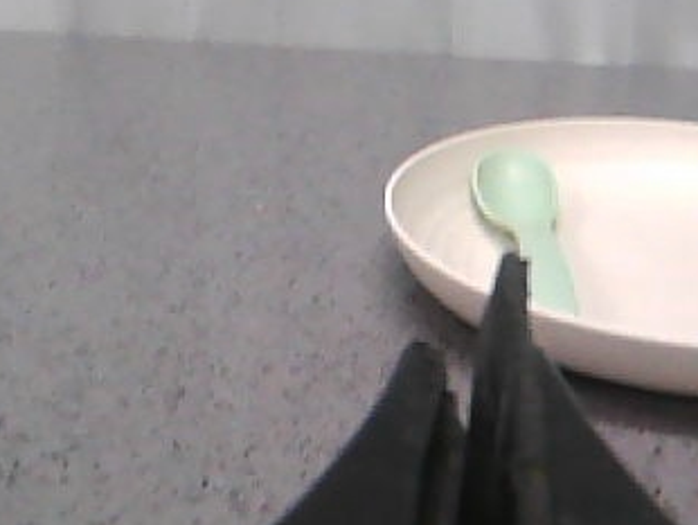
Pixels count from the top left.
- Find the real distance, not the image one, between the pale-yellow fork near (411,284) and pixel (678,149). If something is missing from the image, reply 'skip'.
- skip
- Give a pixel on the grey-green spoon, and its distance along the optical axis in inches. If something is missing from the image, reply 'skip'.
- (528,221), 16.7 in
